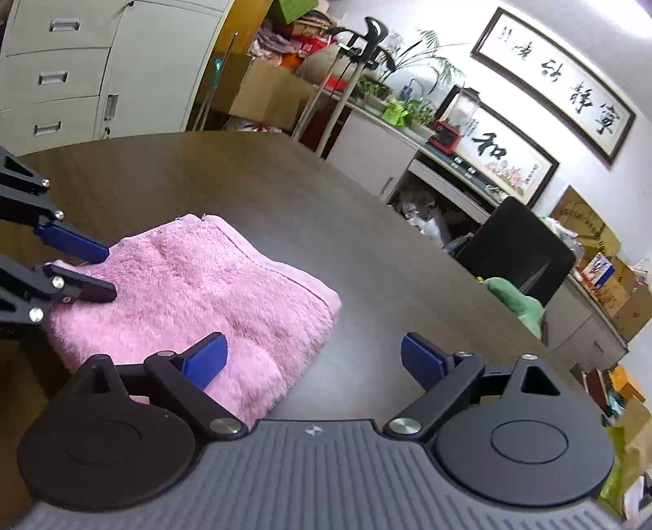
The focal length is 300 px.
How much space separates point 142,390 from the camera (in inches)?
3.15

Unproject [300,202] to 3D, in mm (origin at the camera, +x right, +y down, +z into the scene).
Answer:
(-26, -95, 427)

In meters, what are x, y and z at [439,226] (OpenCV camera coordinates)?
(0.649, -0.228, 1.533)

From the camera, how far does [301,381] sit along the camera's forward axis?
0.215 metres

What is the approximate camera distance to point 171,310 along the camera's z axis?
18.0 cm

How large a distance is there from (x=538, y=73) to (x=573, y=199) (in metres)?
0.883

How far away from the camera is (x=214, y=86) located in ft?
3.685

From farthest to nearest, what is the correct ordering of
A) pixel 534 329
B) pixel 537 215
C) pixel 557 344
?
pixel 537 215 > pixel 557 344 > pixel 534 329

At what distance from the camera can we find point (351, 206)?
499mm

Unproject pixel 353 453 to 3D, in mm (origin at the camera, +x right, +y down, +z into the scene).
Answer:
(7, 36, 51)

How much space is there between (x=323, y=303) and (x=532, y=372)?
0.539ft

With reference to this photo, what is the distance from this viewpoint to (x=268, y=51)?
165.2 centimetres

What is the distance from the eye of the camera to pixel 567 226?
4.966 ft

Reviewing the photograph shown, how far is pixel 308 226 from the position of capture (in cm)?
38.3

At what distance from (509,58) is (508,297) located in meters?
1.630

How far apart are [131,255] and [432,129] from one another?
1.825 meters

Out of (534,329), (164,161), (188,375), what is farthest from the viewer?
(534,329)

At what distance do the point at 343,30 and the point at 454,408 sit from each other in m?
1.546

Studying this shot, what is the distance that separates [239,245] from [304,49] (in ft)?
7.091

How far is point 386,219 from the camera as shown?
1.719 feet

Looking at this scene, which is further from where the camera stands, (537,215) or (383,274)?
(537,215)

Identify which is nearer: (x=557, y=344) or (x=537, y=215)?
(x=557, y=344)
